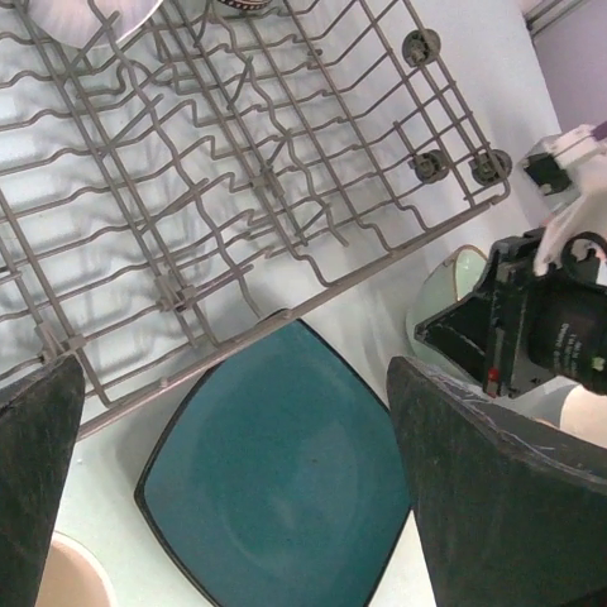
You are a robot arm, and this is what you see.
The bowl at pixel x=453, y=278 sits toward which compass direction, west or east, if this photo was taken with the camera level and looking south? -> west
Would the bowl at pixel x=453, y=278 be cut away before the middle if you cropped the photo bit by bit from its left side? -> no
